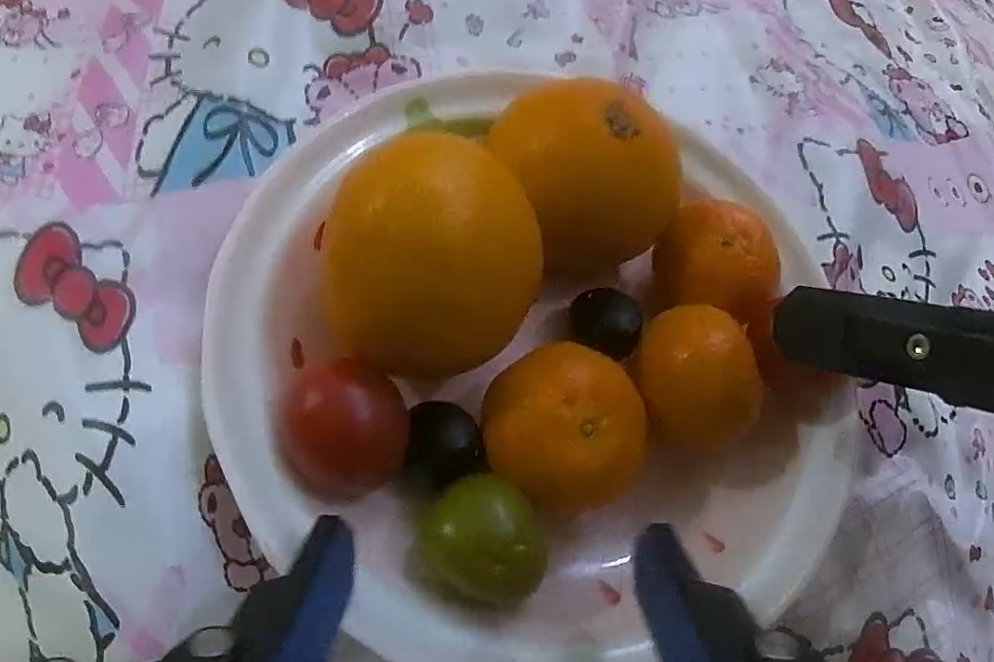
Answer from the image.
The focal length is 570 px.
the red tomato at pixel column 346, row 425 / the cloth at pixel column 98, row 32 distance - 0.203 metres
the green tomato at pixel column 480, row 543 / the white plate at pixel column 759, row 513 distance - 0.089 metres
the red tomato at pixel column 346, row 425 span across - 0.030 metres
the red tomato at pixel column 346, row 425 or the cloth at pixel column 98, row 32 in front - the red tomato
